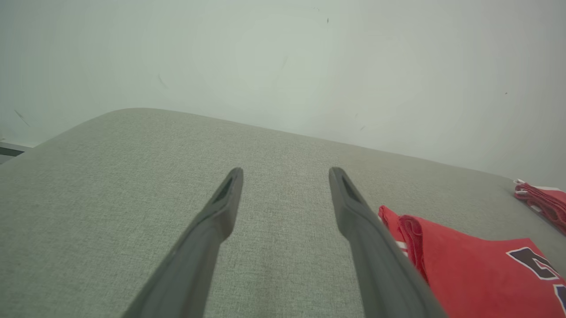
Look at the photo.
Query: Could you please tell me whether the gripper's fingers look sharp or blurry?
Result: They look somewhat blurry.
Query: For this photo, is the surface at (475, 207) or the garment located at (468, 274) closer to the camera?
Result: The garment located at (468, 274)
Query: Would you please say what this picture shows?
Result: The picture shows two dark gripper fingers over a grey-green surface, with red folded fabric on the right and a pale wall behind.
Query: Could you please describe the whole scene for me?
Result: A broad, mostly empty grey-green surface stretches out in front of a plain pale wall. Two dark gripper fingers reach up from the bottom of the view. On the right lies a piece of red fabric with a black and white pattern, and another red and white folded item sits farther back at the right edge.
